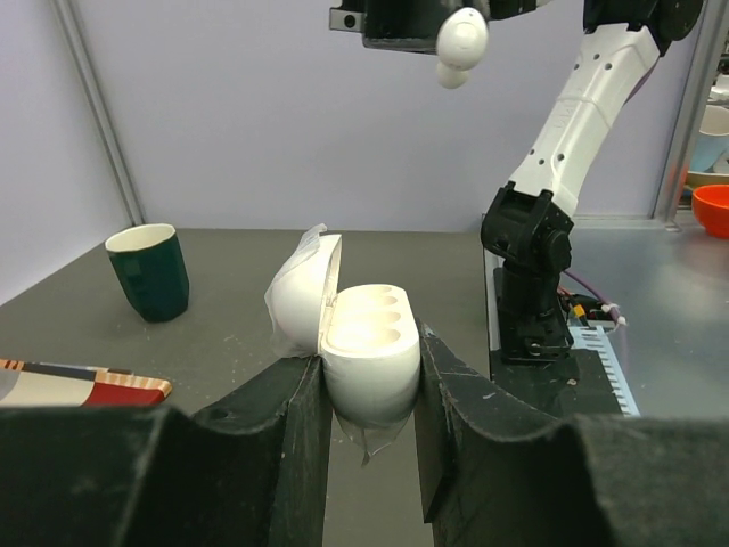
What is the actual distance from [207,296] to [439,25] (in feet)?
1.84

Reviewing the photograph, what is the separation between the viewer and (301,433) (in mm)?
80

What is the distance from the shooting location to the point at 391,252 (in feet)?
2.38

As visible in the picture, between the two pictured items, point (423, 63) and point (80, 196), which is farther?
point (80, 196)

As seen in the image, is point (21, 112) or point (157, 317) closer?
point (157, 317)

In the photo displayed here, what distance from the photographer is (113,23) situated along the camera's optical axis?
77.1 cm

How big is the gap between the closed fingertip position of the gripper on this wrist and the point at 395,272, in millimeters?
515

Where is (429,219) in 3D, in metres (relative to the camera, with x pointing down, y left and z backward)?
(-0.103, -0.112, -0.835)

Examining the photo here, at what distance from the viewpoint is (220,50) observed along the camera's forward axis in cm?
75.8

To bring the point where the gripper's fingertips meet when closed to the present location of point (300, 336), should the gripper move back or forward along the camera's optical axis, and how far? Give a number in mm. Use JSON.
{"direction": "back", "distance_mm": 46}

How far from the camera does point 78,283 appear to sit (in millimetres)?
705

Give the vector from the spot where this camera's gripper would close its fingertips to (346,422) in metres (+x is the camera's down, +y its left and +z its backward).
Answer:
(0.017, 0.007, 0.039)

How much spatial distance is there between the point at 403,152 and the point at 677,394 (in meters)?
0.54

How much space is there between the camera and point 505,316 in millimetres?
527

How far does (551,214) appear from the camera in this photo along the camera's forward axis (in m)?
0.45

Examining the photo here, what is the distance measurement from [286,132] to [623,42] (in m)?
0.55

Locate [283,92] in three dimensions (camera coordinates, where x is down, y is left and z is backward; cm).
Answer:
(-31.5, 15.2, -77.1)

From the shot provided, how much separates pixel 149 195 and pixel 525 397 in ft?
2.77

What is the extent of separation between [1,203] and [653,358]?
36.21 inches

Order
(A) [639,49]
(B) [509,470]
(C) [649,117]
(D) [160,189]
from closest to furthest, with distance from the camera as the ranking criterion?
(B) [509,470] < (A) [639,49] < (C) [649,117] < (D) [160,189]

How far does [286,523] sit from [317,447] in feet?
0.09

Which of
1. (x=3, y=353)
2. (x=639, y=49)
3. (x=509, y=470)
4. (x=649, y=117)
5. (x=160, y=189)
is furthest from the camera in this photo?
(x=160, y=189)

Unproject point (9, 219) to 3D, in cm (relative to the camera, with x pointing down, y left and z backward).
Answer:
(-8.7, 57.0, -69.5)

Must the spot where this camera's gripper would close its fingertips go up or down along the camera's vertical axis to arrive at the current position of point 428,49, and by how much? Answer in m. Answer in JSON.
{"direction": "up", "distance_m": 0.110}

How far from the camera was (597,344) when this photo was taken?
1.598ft

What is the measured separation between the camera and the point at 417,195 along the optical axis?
816mm

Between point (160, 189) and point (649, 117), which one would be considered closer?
point (649, 117)
